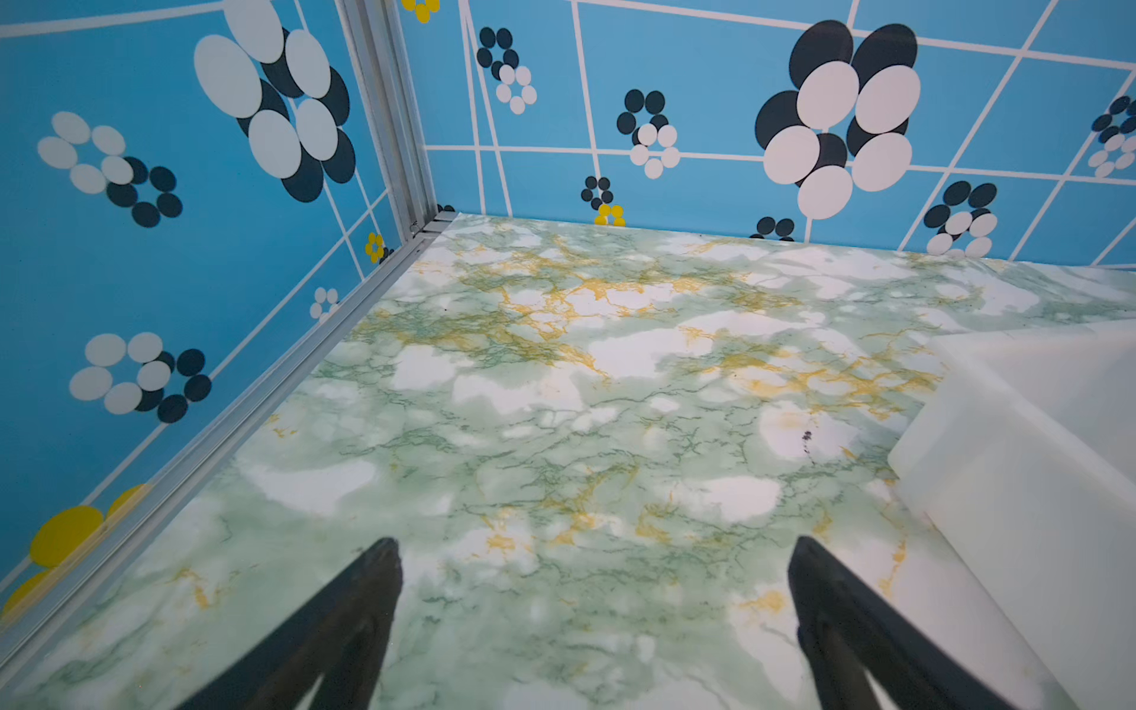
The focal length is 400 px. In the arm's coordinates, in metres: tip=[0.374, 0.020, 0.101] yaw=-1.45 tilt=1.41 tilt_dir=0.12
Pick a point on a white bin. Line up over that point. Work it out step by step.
White bin: pixel (1012, 460)
Going straight down, the gripper lands at: (579, 691)
Error right in the picture ~ 0.169 m
Error up in the picture ~ 0.051 m
Picture right, in the arm's axes = (cos(yaw), sin(yaw)) = (cos(-1.45), sin(-1.45)) = (0.121, -0.993)
Picture up, in the arm's axes = (-sin(yaw), cos(yaw)) = (0.993, 0.121)
Move = error right * picture right + error up * picture up = 0.169 * (0.121, -0.993) + 0.051 * (0.993, 0.121) = (0.071, -0.162) m
Goal = tip + move = (0.374, 0.020) + (0.071, -0.162) = (0.445, -0.142) m
Distance to move = sqrt(0.071**2 + (-0.162)**2) = 0.177 m
Lined up to begin with (within 0.02 m)? 0.177 >= 0.02, so no
